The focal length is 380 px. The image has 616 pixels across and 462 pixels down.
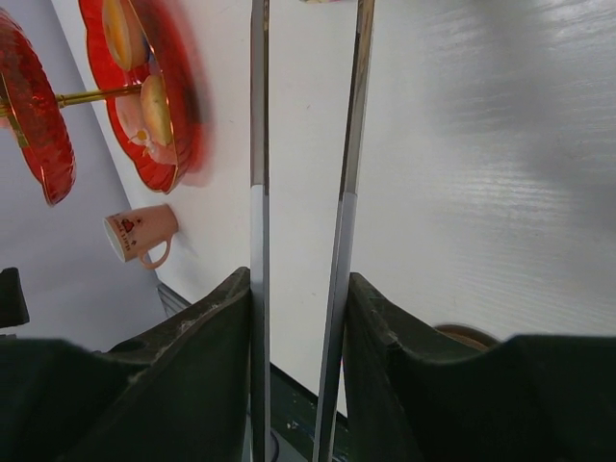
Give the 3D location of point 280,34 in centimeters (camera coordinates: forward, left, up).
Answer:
(24.5, 1.6, 12.6)

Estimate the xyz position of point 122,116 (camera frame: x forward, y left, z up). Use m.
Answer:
(0.452, 0.220, 0.134)

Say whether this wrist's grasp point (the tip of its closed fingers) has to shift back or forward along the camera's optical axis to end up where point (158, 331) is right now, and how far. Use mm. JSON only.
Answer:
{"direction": "back", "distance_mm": 67}

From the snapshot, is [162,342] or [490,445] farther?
[162,342]

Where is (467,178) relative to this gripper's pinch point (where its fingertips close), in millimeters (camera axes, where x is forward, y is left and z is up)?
(33, -81, 43)

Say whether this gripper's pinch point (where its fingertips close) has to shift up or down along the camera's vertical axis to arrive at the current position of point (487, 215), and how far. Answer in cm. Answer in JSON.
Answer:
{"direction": "up", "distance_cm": 2.5}

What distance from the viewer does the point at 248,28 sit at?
0.878ft

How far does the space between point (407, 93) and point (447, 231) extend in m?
0.075

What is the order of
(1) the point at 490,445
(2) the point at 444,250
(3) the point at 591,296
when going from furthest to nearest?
(2) the point at 444,250 > (3) the point at 591,296 > (1) the point at 490,445

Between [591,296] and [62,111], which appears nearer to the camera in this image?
[591,296]

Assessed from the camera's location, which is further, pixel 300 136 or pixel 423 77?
pixel 300 136

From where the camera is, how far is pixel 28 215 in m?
0.680

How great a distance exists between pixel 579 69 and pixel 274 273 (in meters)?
0.298

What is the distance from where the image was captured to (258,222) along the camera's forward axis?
11.6 cm

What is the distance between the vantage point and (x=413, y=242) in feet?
0.735

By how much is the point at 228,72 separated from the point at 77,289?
640mm

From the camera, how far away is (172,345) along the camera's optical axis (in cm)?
7.2

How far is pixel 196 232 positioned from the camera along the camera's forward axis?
51.7cm

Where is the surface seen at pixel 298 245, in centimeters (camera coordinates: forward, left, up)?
(32.5, 0.6, -1.5)

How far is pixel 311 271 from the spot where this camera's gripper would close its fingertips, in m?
0.177

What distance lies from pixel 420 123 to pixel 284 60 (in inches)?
4.35

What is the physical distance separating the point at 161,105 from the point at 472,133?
0.267m

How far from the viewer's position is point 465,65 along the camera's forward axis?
16.3 centimetres

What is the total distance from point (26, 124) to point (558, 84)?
1.114ft

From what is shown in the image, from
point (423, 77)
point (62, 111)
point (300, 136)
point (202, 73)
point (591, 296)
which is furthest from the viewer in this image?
point (62, 111)

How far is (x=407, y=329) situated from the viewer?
0.084m

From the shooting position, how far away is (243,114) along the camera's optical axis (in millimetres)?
314
